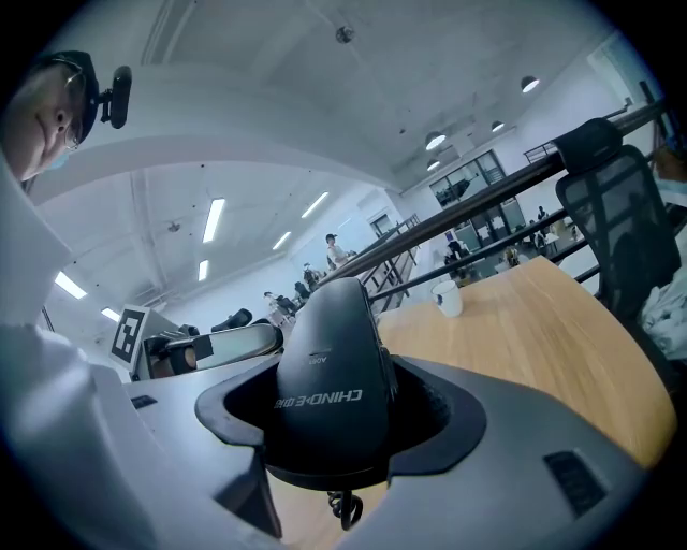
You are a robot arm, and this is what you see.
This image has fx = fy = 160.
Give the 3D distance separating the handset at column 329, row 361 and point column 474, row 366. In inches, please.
Around 13.7 inches, point to point.

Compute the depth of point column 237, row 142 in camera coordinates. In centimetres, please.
Approximately 85.3 centimetres.

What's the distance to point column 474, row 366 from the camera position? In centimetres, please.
Point column 474, row 366 sits about 24.6 centimetres away.

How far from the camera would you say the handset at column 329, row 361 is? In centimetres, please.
It's roughly 8.8 centimetres from the lens.

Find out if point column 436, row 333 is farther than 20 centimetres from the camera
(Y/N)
Y

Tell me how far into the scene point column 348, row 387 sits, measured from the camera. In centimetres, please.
Depth: 7.1 centimetres.

